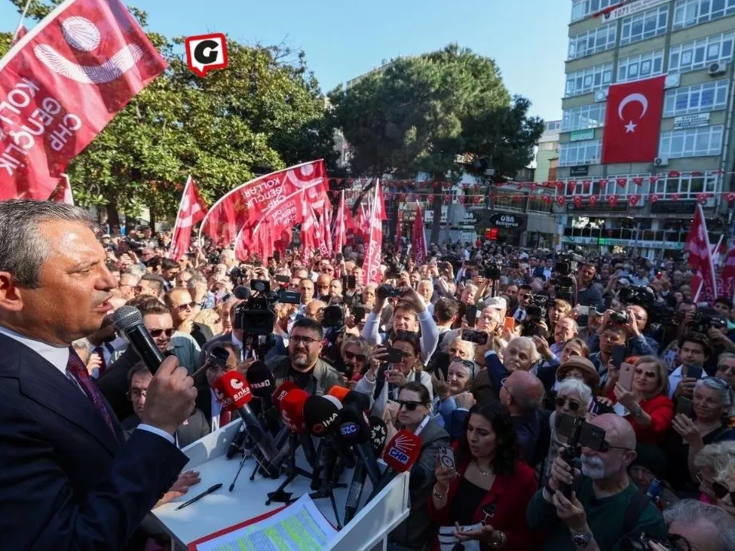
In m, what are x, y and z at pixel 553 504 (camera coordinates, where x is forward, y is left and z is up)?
(2.53, -0.90, -1.11)

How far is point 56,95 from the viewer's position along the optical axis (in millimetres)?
4415

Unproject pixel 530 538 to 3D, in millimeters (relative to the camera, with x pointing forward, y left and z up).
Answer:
(2764, -865, -1388)

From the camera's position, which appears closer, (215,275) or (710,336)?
(710,336)

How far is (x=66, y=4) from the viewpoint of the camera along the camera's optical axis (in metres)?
4.42

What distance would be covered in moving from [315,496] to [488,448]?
1073 millimetres

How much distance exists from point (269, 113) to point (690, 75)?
25951mm

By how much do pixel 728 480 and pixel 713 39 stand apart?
37367mm

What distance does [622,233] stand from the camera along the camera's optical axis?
35.7 m

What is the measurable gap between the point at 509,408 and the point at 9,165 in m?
4.15

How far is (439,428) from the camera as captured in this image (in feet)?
10.8

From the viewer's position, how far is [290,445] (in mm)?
2518

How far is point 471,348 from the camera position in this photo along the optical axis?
16.1 ft

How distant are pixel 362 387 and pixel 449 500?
1.20m

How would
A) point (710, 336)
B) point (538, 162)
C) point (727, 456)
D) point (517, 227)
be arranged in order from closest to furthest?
point (727, 456) < point (710, 336) < point (517, 227) < point (538, 162)

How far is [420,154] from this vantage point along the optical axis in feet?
92.2

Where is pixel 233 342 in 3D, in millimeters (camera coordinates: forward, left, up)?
(5190, 1267, -641)

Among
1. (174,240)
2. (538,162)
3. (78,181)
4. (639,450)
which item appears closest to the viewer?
(639,450)

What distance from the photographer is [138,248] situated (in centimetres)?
1550

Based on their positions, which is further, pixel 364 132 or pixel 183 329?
pixel 364 132

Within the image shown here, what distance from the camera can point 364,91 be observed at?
29.4 meters

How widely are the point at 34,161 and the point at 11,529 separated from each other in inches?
154

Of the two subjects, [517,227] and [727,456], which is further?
[517,227]
